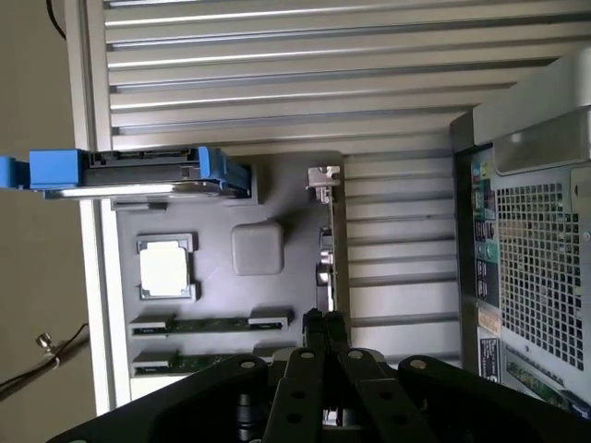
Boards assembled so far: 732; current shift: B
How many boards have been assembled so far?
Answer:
732 boards
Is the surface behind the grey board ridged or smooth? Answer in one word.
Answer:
Ridged
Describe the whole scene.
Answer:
A grey mock-up of a computer board is mounted on a ridged metal surface, with a shiny square chip, green sticks in slots and a blue and black part attached. A metal computer case with a perforated panel stands on the right. A black gripper reaches in from the bottom, and a cable is visible on the left.
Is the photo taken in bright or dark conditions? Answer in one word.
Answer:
Bright
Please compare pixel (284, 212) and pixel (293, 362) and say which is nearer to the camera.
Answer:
Pixel (293, 362).
